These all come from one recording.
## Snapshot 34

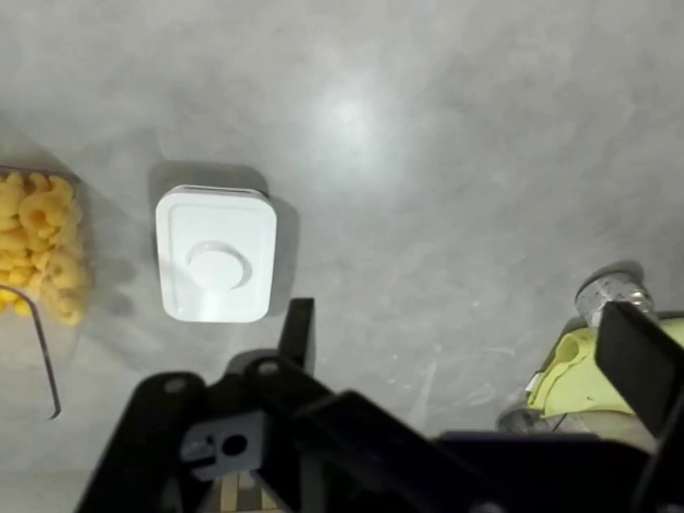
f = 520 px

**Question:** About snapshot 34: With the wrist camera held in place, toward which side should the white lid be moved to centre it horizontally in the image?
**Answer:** right

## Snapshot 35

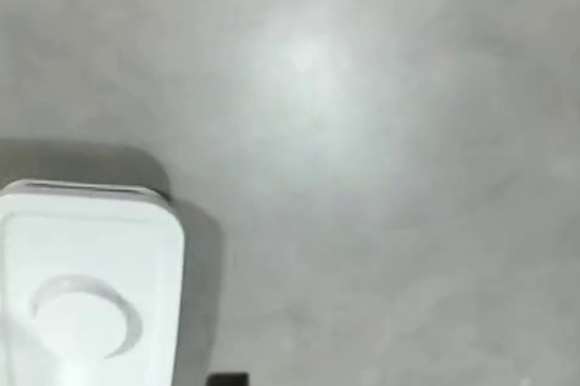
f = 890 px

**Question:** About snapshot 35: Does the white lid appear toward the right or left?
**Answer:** left

